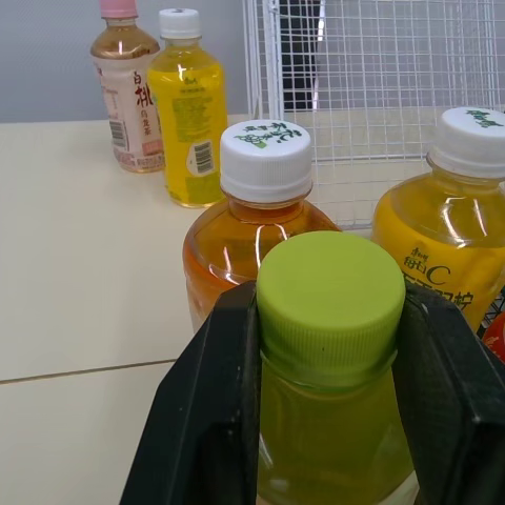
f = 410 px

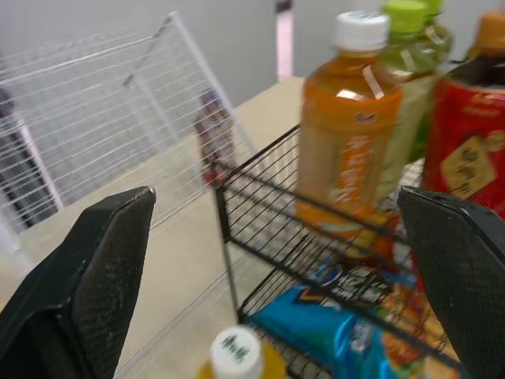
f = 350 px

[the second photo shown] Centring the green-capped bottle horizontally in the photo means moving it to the left.
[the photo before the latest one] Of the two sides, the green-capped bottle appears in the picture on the right.
